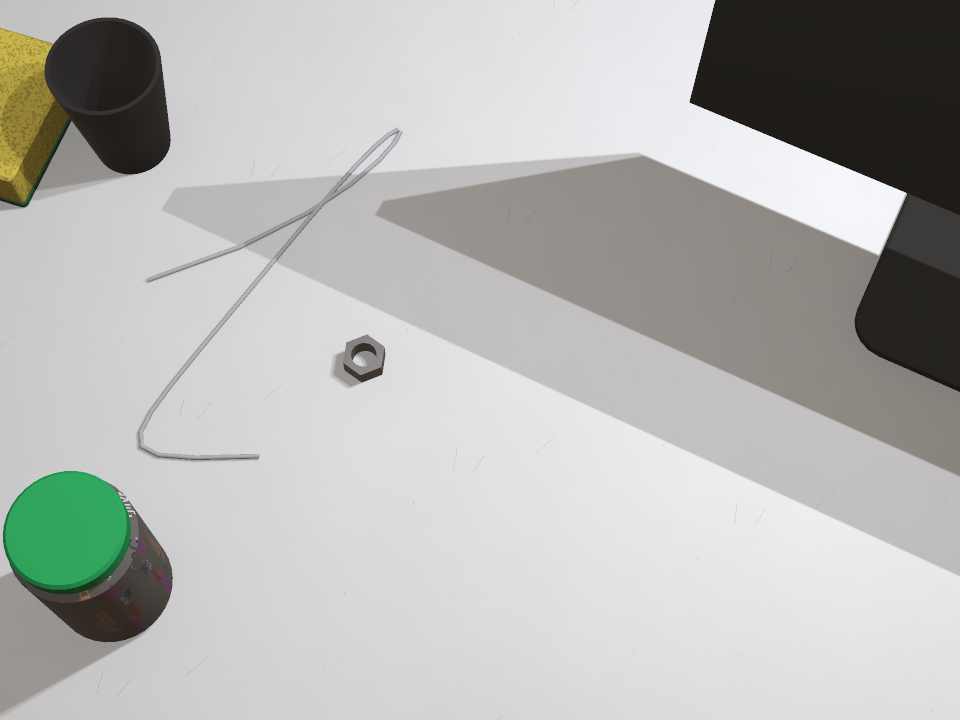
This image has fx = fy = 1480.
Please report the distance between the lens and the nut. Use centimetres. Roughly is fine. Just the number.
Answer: 99
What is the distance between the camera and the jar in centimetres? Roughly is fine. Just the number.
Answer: 80
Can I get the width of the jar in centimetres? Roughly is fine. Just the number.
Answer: 7
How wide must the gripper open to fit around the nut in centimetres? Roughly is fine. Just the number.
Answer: 3
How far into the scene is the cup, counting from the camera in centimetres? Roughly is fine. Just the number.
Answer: 103
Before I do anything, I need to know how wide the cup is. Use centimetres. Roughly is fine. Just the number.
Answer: 7
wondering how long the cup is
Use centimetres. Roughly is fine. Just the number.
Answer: 11
